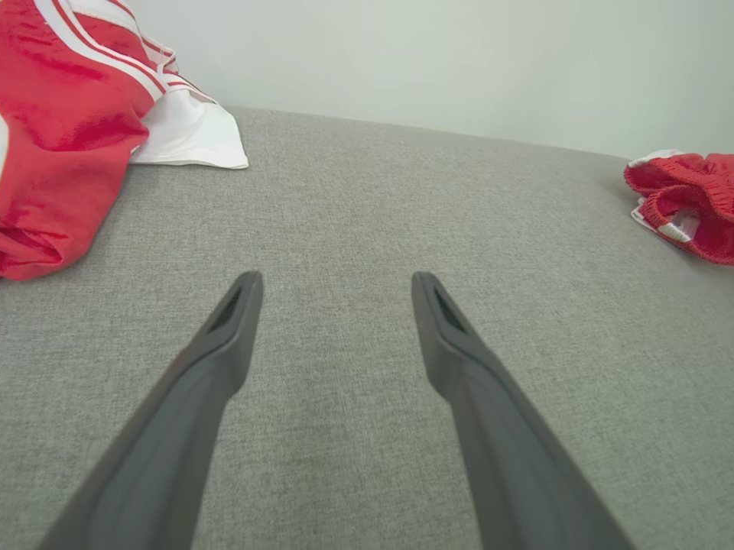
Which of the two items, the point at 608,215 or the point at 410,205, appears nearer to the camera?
the point at 410,205

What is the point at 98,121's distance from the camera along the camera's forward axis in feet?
0.606

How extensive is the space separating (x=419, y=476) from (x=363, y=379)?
4.4 centimetres

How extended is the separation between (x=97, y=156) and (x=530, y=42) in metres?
0.577

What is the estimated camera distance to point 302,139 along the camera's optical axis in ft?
0.975

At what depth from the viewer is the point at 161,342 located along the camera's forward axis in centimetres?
15.1

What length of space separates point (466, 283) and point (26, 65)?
0.286 meters

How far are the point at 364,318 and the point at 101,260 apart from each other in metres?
0.133

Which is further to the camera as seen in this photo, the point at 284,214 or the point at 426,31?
the point at 426,31

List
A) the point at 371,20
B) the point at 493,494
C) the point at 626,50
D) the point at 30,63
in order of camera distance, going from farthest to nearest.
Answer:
the point at 626,50, the point at 371,20, the point at 30,63, the point at 493,494

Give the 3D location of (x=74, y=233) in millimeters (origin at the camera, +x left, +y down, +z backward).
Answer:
(133, -19, -153)

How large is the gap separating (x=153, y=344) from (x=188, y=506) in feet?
0.351

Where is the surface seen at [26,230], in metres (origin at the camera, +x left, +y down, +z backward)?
(0.143, -0.019, -0.139)

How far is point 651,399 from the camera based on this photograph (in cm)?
22.2

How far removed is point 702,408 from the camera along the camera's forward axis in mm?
232

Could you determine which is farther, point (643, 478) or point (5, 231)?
point (643, 478)

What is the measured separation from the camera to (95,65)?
0.643 feet

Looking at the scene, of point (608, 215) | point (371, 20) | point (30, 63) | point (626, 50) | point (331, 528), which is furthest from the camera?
point (626, 50)

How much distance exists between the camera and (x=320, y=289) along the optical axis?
0.195m

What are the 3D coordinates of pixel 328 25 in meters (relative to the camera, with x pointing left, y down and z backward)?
(0.046, -0.303, -0.435)

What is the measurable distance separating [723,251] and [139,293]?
17.19 inches

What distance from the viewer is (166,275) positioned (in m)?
0.172

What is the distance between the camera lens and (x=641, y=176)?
0.384m
